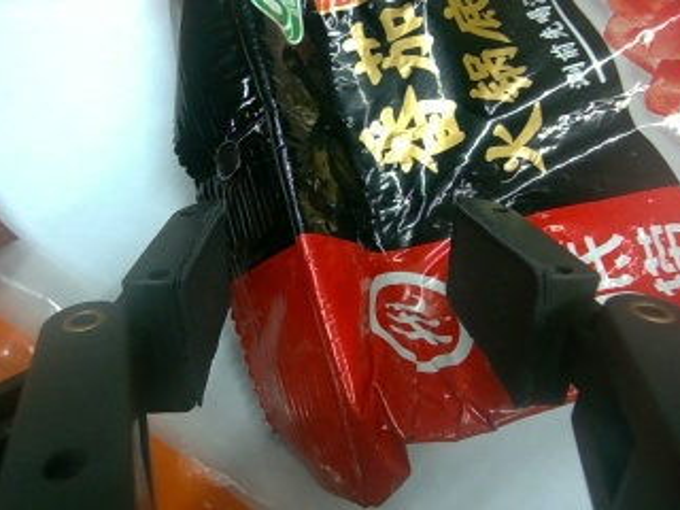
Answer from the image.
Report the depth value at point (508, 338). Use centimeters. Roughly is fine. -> approx. 8 centimeters
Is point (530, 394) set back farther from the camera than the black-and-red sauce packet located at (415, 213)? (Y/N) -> N
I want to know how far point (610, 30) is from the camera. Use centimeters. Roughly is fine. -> approx. 13 centimeters
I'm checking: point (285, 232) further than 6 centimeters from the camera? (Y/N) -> Y
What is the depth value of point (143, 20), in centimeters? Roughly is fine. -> approx. 14 centimeters
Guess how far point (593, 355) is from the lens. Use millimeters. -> approx. 72 millimeters
